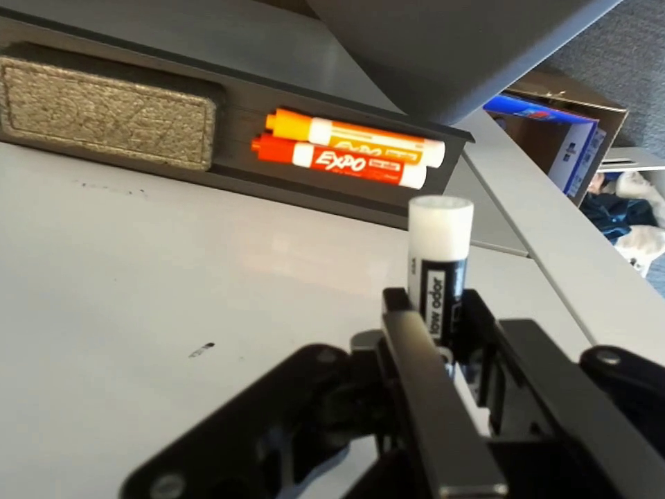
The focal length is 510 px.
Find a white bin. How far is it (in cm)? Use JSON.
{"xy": [647, 202], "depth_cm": 131.2}
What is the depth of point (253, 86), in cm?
31.8
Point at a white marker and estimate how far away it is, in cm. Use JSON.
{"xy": [440, 235], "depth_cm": 14.3}
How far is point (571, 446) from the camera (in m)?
0.087
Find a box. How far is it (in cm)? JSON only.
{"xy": [560, 132], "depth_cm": 111.9}
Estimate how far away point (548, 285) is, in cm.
37.0
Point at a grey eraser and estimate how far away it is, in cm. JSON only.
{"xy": [107, 111], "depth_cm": 30.7}
